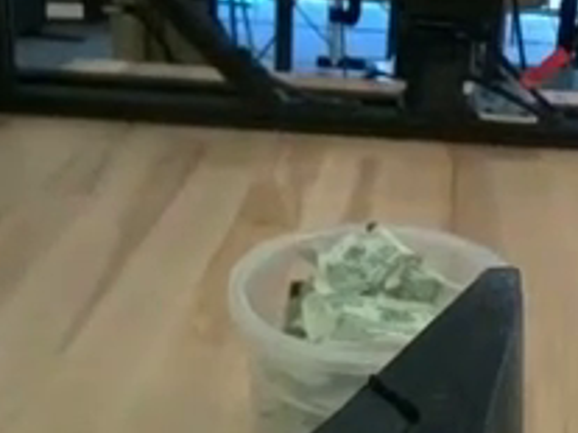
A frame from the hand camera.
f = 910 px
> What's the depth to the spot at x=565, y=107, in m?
I'd say 0.792 metres.
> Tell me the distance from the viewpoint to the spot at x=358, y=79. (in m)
It's roughly 0.859 metres from the lens.
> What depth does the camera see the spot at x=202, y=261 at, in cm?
It's 54.9 centimetres away.
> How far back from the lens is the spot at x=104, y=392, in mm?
It's 433 millimetres away.
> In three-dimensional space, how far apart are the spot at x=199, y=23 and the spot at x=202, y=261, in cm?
Around 28.2 centimetres.
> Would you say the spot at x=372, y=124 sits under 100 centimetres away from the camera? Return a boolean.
True
